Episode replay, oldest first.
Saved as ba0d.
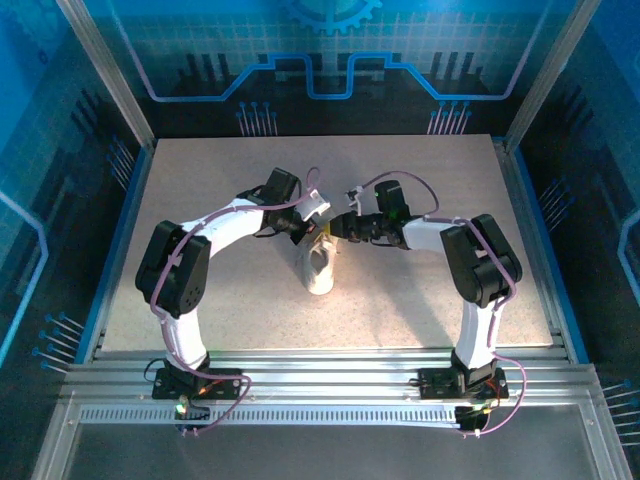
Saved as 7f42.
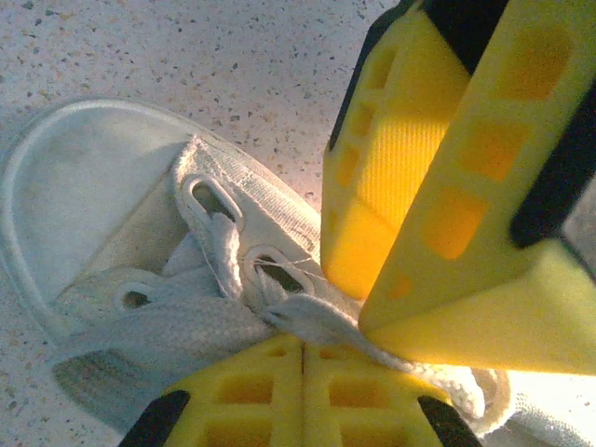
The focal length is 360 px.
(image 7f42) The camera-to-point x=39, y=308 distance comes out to 108 mm.
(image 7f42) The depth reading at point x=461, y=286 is 50 mm.
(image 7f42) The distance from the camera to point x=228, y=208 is 114 mm.
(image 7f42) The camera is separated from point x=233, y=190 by 118 mm.
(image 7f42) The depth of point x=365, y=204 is 83 mm.
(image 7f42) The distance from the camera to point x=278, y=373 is 70 mm.
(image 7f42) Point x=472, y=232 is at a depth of 54 mm.
